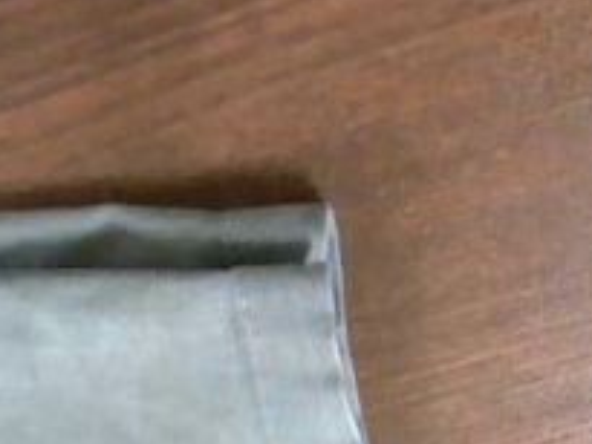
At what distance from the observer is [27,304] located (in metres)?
0.201

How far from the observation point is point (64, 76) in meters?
0.193

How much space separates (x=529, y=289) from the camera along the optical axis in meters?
0.191

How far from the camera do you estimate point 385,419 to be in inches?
7.83

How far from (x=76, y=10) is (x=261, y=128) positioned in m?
0.044

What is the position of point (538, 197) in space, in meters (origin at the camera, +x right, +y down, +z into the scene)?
(0.049, -0.005, 0.188)

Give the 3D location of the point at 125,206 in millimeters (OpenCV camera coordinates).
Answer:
(-35, -3, 196)

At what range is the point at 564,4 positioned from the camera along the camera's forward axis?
181 mm

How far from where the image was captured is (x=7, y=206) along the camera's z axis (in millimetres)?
199

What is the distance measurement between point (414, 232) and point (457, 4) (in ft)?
0.151

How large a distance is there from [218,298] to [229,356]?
1.3 cm

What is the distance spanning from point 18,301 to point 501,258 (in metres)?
0.102

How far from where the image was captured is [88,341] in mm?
202

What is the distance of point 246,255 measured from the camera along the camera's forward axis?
19.5cm

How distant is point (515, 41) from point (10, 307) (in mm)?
119

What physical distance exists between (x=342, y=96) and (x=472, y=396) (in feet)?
0.224

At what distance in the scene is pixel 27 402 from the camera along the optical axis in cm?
20.5

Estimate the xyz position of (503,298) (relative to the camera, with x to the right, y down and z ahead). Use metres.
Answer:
(0.043, 0.016, 0.192)
